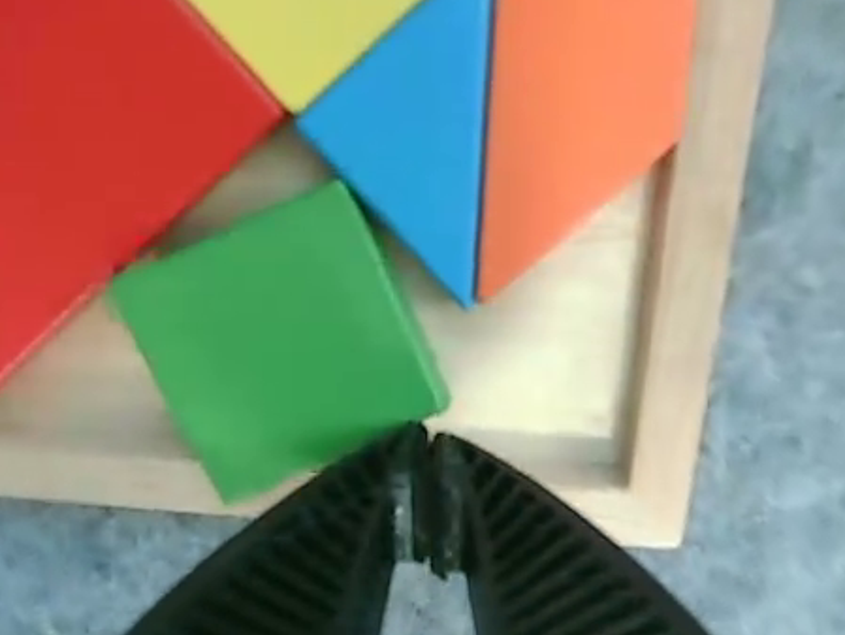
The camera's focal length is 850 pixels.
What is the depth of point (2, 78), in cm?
10.9
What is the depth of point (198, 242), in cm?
11.5
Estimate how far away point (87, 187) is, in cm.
11.3
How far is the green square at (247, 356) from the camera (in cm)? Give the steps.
True size: about 3.7 cm
Edge pixels: (163, 396), (399, 287)
Size in the image = sqrt((399 - 163)^2 + (396 - 287)^2) = 260 px
Distance = focal length * true size / size in the image = 850 * 3.7 / 260 = 12.1 cm
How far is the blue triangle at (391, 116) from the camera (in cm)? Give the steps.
True size: about 2.3 cm
Edge pixels: (306, 111), (486, 123)
Size in the image = sqrt((486 - 306)^2 + (123 - 111)^2) = 180 px
Distance = focal length * true size / size in the image = 850 * 2.3 / 180 = 10.9 cm
